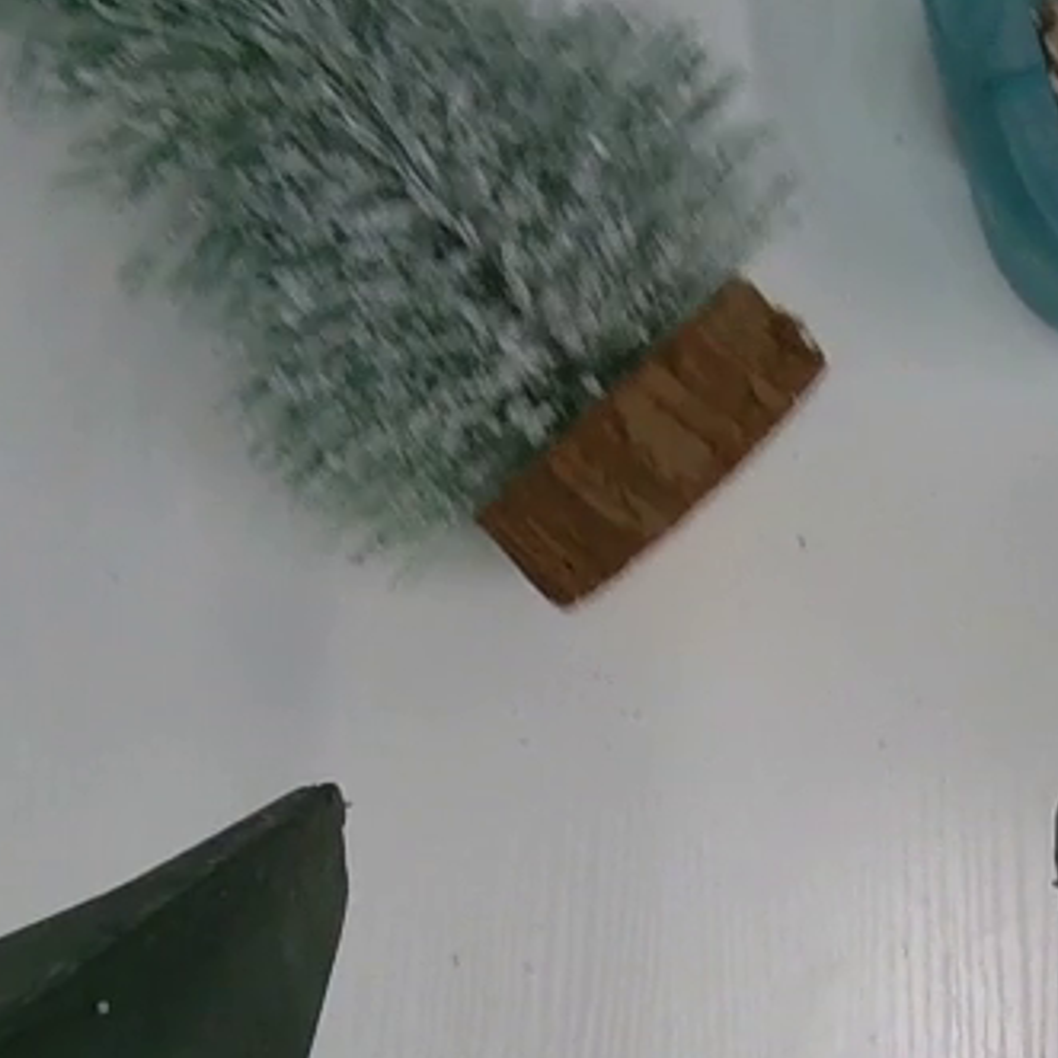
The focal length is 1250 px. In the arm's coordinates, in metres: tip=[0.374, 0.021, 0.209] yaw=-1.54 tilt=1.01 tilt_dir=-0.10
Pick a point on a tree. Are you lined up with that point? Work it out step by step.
Tree: at (442, 193)
Where the gripper would land, going straight down: (568, 800)
Gap right in the image ≈ -0.036 m
Gap up in the image ≈ 0.142 m
Image right, in the arm's axes = (cos(yaw), sin(yaw)) = (cos(-1.54), sin(-1.54)) = (0.031, -1.000)
Image up, in the arm's axes = (-sin(yaw), cos(yaw)) = (1.000, 0.031)
Move = gap right × image right + gap up × image up = -0.036 × (0.031, -1.000) + 0.142 × (1.000, 0.031) = (0.141, 0.040) m
Goal = tip + move = (0.374, 0.021) + (0.141, 0.040) = (0.515, 0.061) m
Length of the move = √(0.141² + 0.040²) = 0.147 m
Lined up (within 0.02 m)? 0.147 ≥ 0.02, so no
